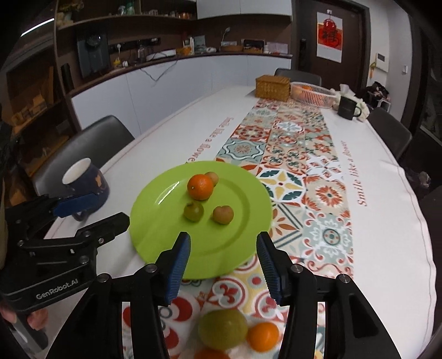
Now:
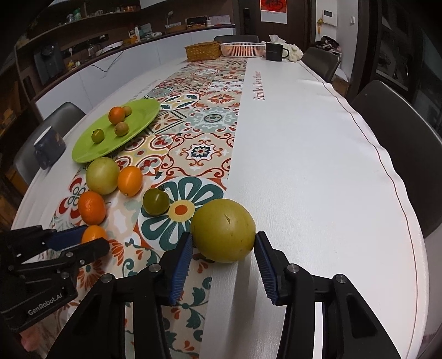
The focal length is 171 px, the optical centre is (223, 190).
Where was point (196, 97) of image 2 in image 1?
[301, 183]
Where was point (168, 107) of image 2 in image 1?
[270, 192]
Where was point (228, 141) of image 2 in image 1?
hidden
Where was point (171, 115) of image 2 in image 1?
[282, 214]
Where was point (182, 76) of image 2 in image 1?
[263, 126]
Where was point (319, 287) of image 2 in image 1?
on the gripper
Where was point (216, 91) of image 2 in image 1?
[319, 178]
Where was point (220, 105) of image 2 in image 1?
[332, 210]
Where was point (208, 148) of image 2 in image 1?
hidden
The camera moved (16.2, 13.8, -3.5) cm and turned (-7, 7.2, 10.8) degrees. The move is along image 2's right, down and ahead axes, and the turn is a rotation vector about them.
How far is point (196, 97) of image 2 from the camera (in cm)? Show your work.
Match in image 1: (301, 183)
Lens distortion: too large to triangulate
Depth ≈ 34.4 cm
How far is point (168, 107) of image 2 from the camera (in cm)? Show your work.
Match in image 1: (270, 192)
Lens distortion: too large to triangulate
Depth ≈ 32.8 cm
